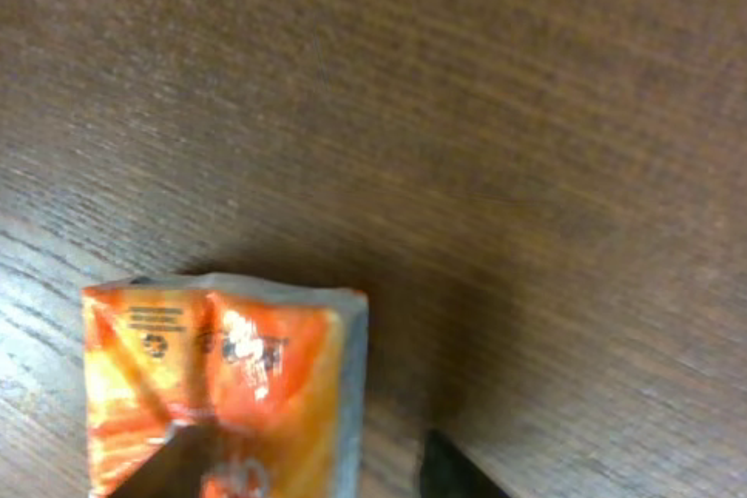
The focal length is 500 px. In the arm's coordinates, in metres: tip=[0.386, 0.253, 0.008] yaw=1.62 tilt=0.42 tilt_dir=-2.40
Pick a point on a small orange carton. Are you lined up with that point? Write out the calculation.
Small orange carton: at (230, 364)
Spot straight below the gripper: (307, 453)
Gap right in the picture ≈ -0.011 m
Gap up in the picture ≈ 0.020 m
Picture right, in the arm's axes = (cos(yaw), sin(yaw)) = (cos(1.62), sin(1.62)) = (-0.049, 0.999)
Picture up, in the arm's axes = (-sin(yaw), cos(yaw)) = (-0.999, -0.049)
Move = gap right × picture right + gap up × picture up = -0.011 × (-0.049, 0.999) + 0.020 × (-0.999, -0.049) = (-0.019, -0.012) m
Target = tip + move = (0.386, 0.253) + (-0.019, -0.012) = (0.367, 0.241) m
Length of the move = √((-0.019)² + (-0.012)²) = 0.022 m
Lined up (within 0.02 m)? 0.022 ≥ 0.02, so no
